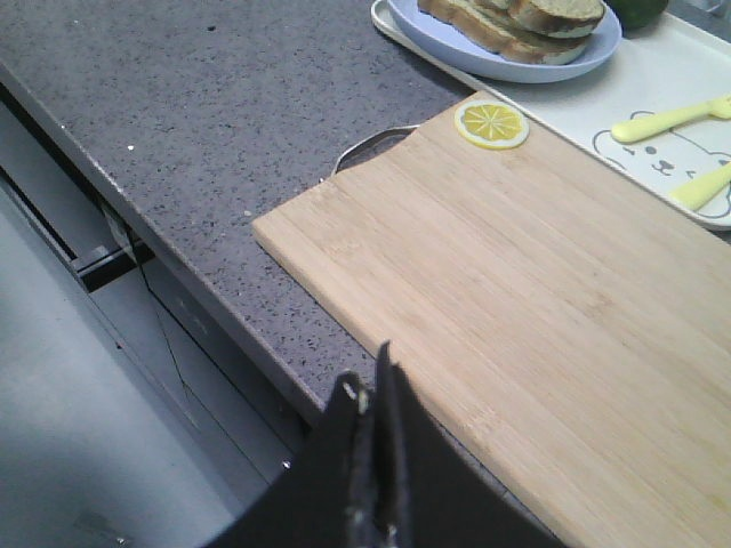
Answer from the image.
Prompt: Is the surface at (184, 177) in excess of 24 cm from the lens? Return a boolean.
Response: True

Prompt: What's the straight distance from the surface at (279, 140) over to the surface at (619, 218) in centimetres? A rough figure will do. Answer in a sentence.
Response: A string stretched from the surface at (279, 140) to the surface at (619, 218) would measure 25 cm.

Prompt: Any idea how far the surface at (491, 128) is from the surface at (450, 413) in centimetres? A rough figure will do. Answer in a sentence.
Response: The distance of the surface at (491, 128) from the surface at (450, 413) is about 24 cm.

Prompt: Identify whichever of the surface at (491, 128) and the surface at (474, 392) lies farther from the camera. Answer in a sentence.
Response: Of the pair the surface at (491, 128) and the surface at (474, 392), the one farther out is the surface at (491, 128).

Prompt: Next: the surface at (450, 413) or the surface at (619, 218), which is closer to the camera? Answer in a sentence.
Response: Between the surface at (450, 413) and the surface at (619, 218), the one more in the foreground is the surface at (450, 413).

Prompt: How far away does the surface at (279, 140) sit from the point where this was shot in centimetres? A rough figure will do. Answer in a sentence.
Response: The distance between the lens and the surface at (279, 140) is 43 cm.

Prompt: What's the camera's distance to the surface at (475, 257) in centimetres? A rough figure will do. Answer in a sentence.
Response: The surface at (475, 257) has a depth from the camera of 36 cm.

